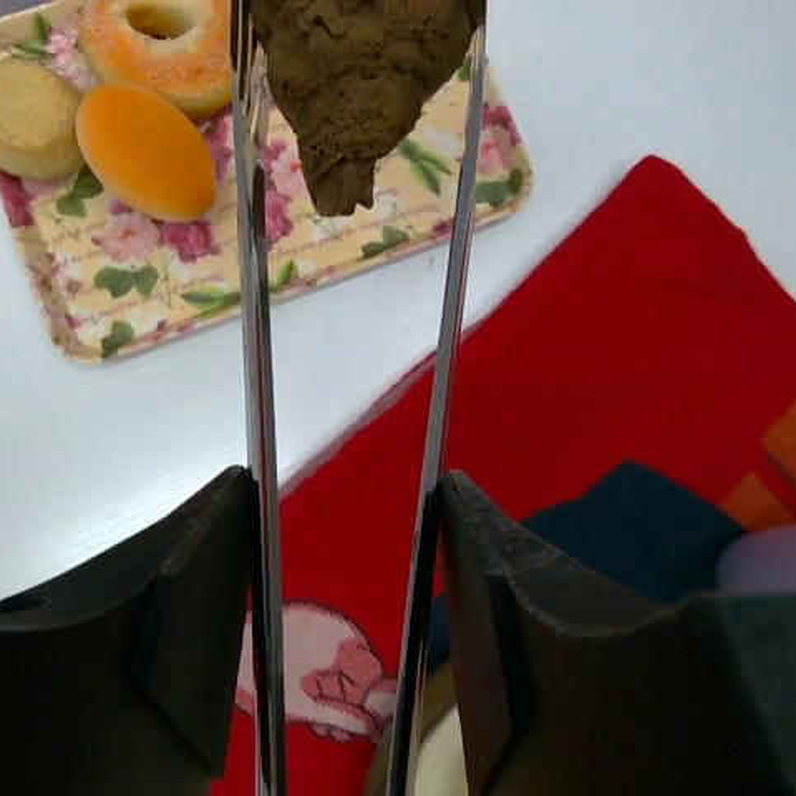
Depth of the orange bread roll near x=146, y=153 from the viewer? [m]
Somewhere near 0.338 m.
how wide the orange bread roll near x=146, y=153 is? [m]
Somewhere near 0.056 m.
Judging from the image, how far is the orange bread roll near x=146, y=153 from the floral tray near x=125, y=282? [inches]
That's roughly 3.0 in.
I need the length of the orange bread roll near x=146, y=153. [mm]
I'd put the orange bread roll near x=146, y=153 at 83 mm.
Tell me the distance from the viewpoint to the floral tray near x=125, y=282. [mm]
Its depth is about 377 mm.
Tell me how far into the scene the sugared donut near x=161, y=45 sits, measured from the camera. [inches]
It's about 13.9 in away.
